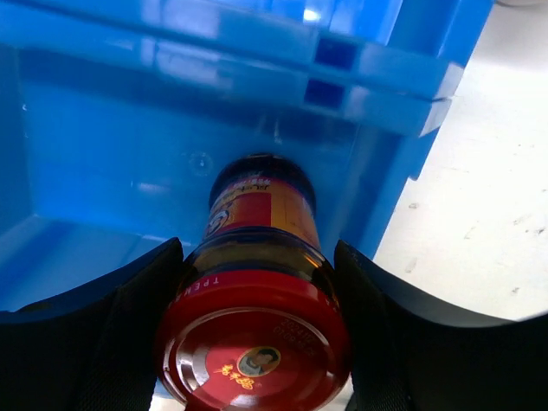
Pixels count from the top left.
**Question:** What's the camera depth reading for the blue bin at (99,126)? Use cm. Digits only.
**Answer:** 21.0

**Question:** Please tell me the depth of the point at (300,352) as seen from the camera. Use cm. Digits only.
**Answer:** 10.1

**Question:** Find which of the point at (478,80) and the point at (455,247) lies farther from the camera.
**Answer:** point at (455,247)

